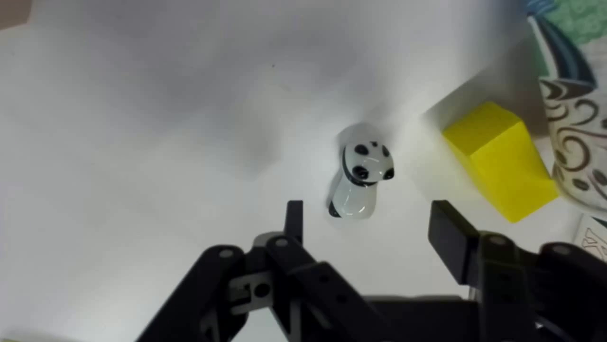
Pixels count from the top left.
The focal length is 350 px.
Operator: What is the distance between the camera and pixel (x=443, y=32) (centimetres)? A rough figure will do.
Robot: Around 17 centimetres.
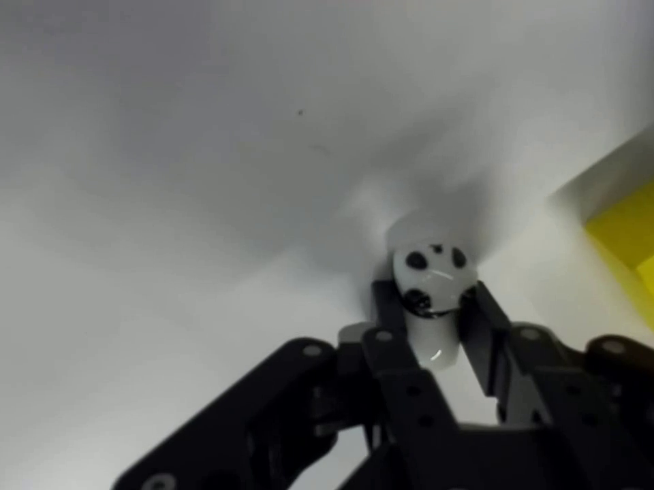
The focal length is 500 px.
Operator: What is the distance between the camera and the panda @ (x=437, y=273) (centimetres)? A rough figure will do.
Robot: Around 15 centimetres.
